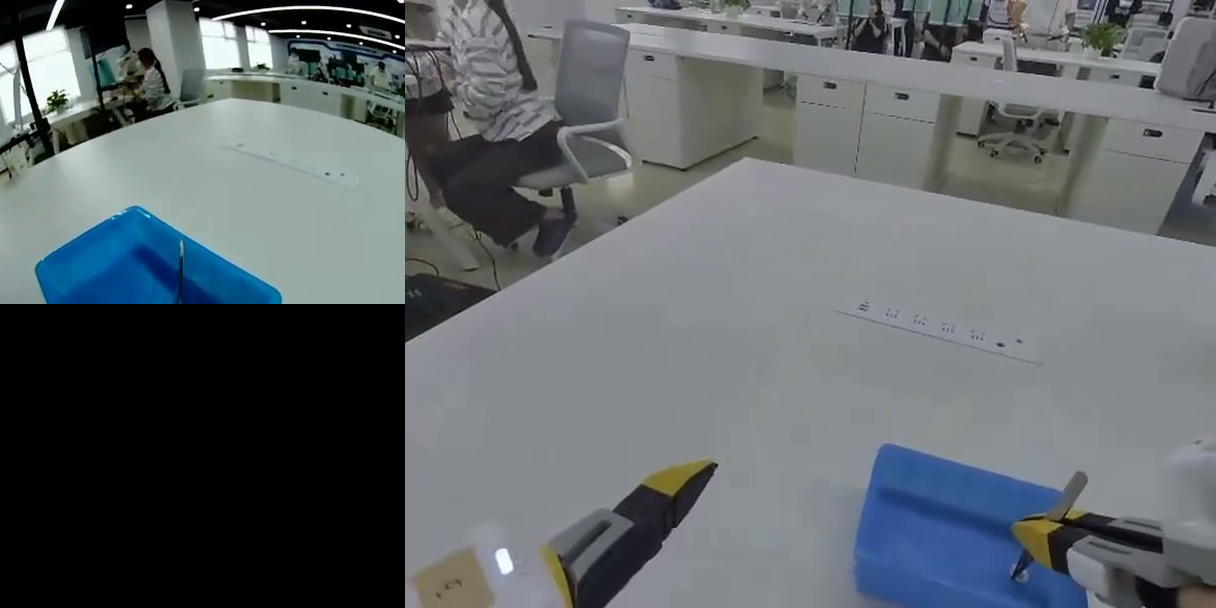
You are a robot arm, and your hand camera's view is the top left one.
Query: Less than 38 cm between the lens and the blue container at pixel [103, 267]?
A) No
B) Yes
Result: B
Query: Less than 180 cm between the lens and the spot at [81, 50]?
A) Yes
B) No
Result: B
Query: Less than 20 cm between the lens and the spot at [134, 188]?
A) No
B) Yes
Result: A
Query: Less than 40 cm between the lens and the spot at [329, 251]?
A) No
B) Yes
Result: B
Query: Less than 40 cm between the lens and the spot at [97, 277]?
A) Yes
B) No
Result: A
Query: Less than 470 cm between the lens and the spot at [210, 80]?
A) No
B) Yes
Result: B
